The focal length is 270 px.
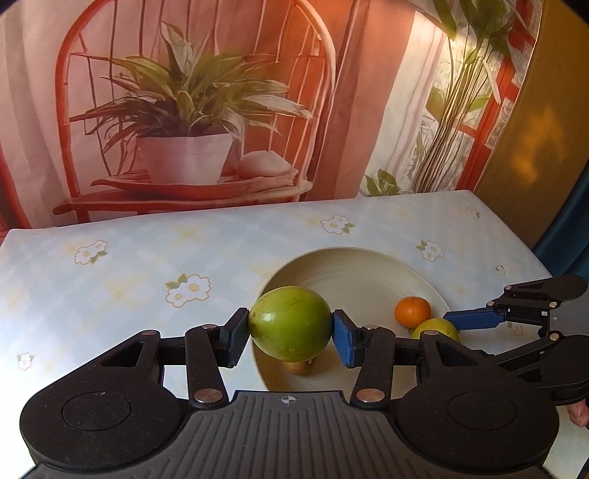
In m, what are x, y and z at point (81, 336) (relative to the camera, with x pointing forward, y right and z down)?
(0.192, -0.189, 0.081)

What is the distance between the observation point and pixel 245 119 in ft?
1.166

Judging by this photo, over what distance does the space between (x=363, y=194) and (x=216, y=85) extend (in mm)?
361

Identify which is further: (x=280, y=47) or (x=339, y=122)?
(x=339, y=122)

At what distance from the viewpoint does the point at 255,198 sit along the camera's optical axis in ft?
1.494

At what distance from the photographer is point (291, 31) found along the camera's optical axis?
0.276m

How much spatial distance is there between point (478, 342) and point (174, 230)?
14.76 inches

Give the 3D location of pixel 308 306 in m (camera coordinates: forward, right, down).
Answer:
(0.134, 0.010, 0.028)

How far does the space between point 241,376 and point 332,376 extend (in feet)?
0.239

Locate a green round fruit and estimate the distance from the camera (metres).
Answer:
(290, 321), 0.129 metres

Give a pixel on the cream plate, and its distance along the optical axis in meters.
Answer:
(349,265), 0.280 meters

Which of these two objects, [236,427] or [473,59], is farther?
[473,59]

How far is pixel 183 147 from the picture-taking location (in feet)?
1.173

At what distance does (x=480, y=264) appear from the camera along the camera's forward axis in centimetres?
33.8

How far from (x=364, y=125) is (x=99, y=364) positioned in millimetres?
476

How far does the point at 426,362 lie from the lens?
0.074m

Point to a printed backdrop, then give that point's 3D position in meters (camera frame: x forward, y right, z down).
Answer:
[184,110], at (0.320, -0.139, -0.185)

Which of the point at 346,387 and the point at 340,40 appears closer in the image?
the point at 346,387

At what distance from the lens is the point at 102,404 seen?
48 millimetres

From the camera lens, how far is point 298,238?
323 mm
